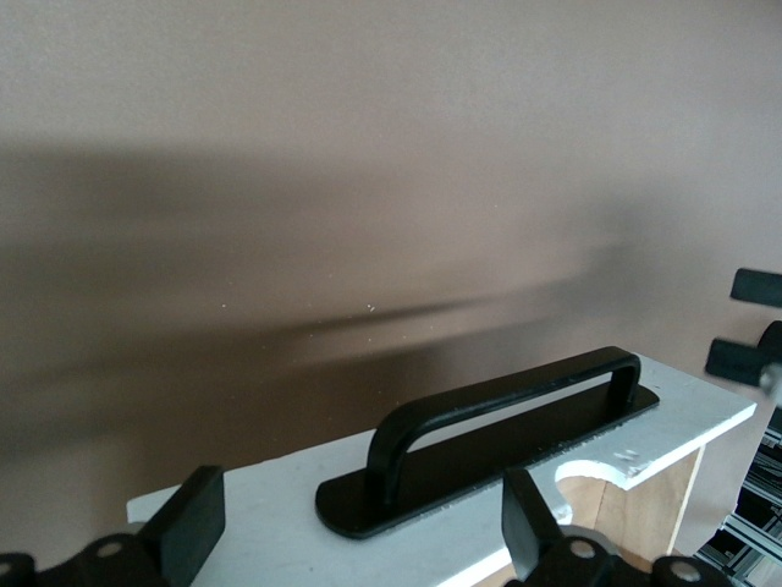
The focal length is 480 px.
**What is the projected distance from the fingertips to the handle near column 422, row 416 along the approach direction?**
2.4 centimetres or so.

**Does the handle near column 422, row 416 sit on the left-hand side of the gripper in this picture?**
no

